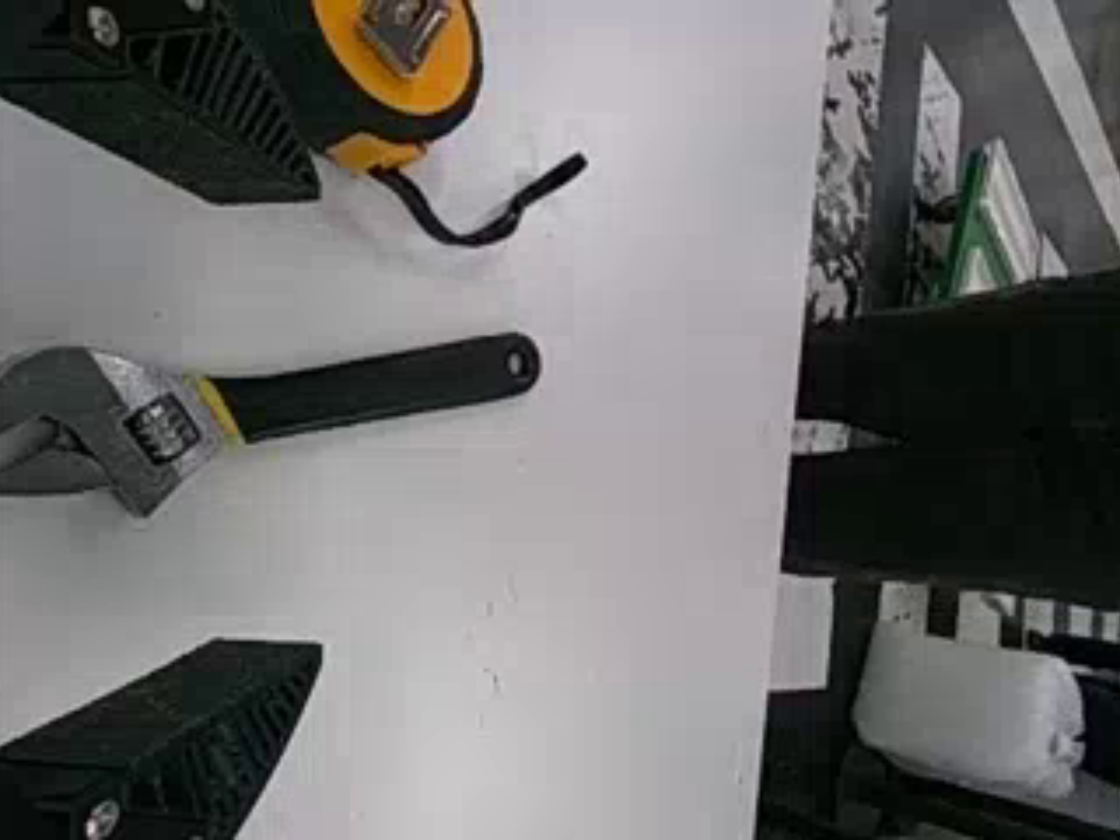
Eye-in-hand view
Q1. Would the tape measure be on the left or right hand side of a person looking over the camera's shoulder?
A1. left

Q2. Which half of the picture (left or right) would you mask so that the tape measure stays visible?
A2. right

